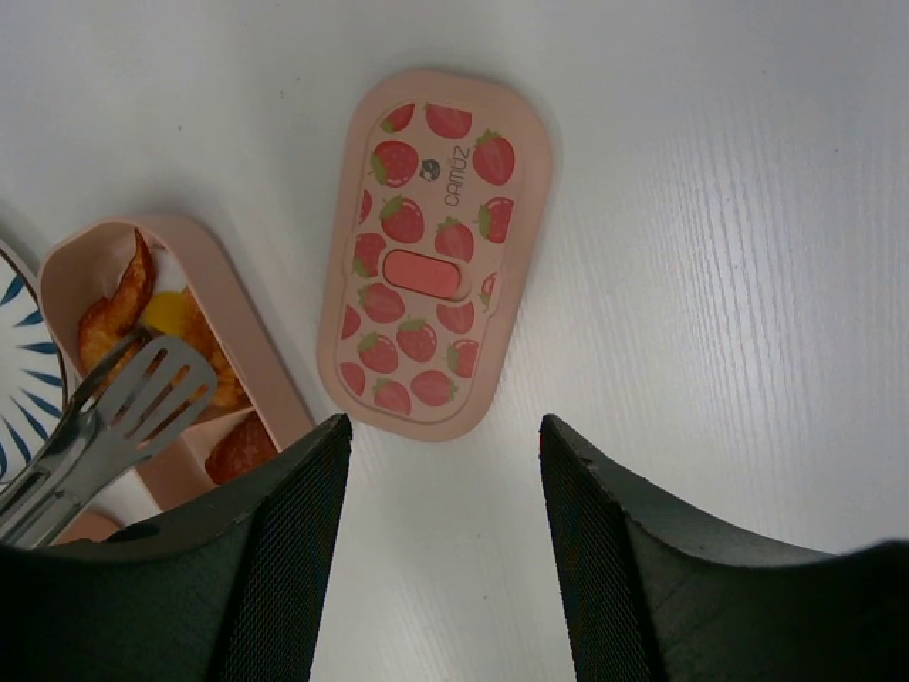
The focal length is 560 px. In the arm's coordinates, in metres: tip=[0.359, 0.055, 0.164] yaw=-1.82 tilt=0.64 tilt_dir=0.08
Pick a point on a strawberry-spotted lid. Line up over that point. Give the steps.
Strawberry-spotted lid: pixel (443, 191)
Spot straight below the gripper: (509, 314)
Offset right in the image ≈ -0.034 m
Offset up in the image ≈ 0.060 m
Image right, in the arm's axes = (cos(yaw), sin(yaw)) = (cos(-1.82), sin(-1.82)) = (-0.247, -0.969)
Image up, in the arm's axes = (-sin(yaw), cos(yaw)) = (0.969, -0.247)
Move = offset right · image right + offset up · image up = -0.034 · (-0.247, -0.969) + 0.060 · (0.969, -0.247) = (0.067, 0.018) m
Target = tip + move = (0.359, 0.055) + (0.067, 0.018) = (0.426, 0.073) m
Length of the move = √(0.067² + 0.018²) = 0.069 m
Lined up to begin with (within 0.02 m)? 0.069 ≥ 0.02, so no
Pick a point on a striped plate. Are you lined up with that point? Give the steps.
Striped plate: pixel (33, 380)
Spot straight below the gripper: (509, 314)
Offset right in the image ≈ -0.318 m
Offset up in the image ≈ -0.063 m
Image right, in the arm's axes = (cos(yaw), sin(yaw)) = (cos(-1.82), sin(-1.82)) = (-0.247, -0.969)
Image up, in the arm's axes = (-sin(yaw), cos(yaw)) = (0.969, -0.247)
Move = offset right · image right + offset up · image up = -0.318 · (-0.247, -0.969) + (-0.063) · (0.969, -0.247) = (0.017, 0.324) m
Target = tip + move = (0.359, 0.055) + (0.017, 0.324) = (0.376, 0.379) m
Length of the move = √(0.017² + 0.324²) = 0.324 m
Lined up (within 0.02 m)? 0.324 ≥ 0.02, so no
